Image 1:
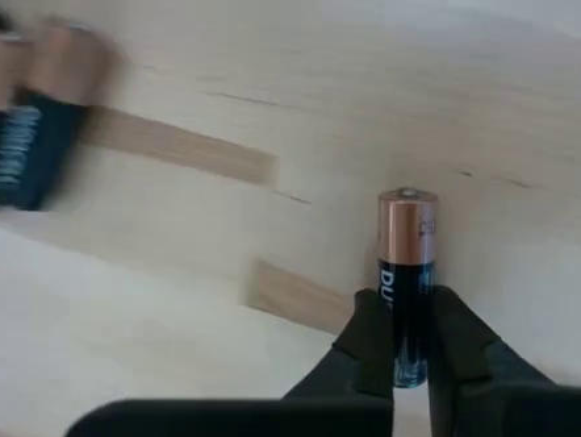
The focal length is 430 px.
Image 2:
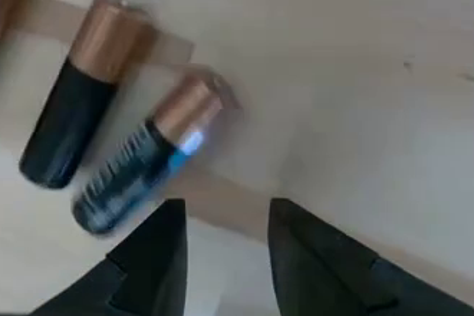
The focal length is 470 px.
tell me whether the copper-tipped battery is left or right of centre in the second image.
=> Left.
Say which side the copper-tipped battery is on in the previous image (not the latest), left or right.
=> Right.
